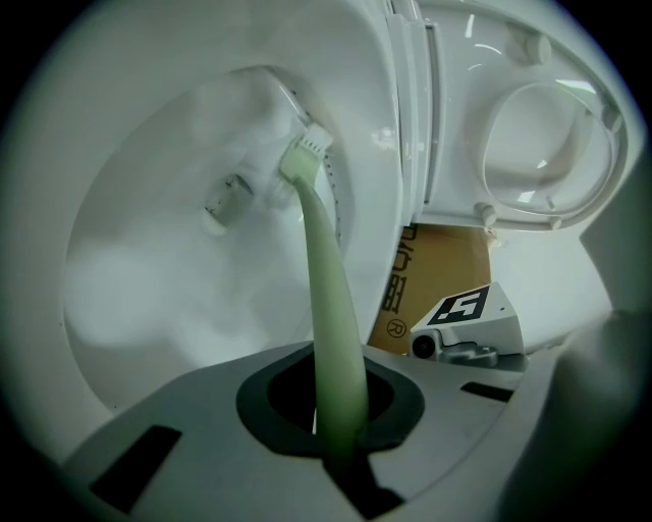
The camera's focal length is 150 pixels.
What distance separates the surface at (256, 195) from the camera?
It's roughly 275 millimetres from the lens.

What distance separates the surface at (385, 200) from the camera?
It's roughly 224 millimetres from the lens.

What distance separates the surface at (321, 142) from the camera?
It's roughly 177 millimetres from the lens.

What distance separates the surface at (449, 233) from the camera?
It's roughly 318 millimetres from the lens.

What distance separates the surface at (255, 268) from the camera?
It's roughly 251 millimetres from the lens.

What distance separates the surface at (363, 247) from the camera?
It's roughly 256 millimetres from the lens.

